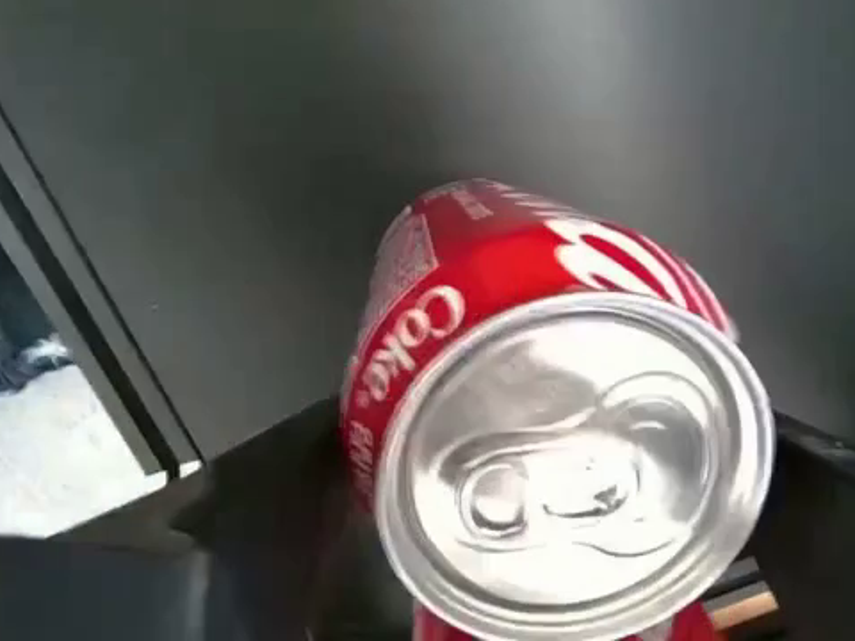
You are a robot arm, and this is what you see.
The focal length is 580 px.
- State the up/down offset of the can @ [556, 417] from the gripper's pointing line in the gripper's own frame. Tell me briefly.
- About 19 mm up.
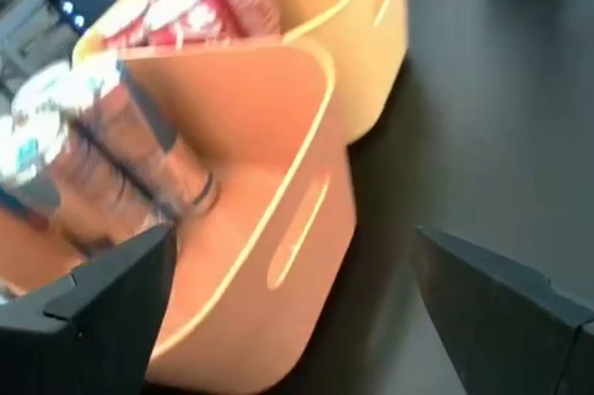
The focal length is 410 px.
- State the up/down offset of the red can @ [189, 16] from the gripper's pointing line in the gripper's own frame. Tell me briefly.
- About 64 mm up.
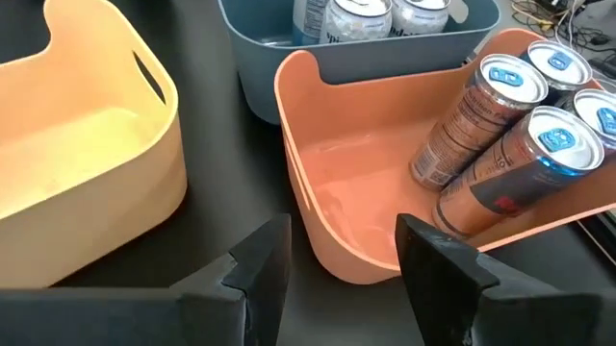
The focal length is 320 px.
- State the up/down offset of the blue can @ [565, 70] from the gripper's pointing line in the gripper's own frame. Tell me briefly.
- About 46 mm up.
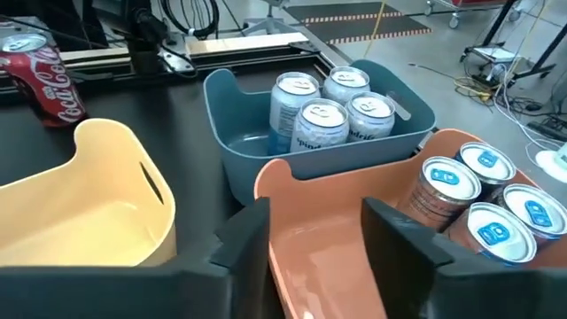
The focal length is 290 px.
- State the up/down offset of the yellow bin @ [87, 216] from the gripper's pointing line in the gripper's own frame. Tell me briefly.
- About 127 mm down.
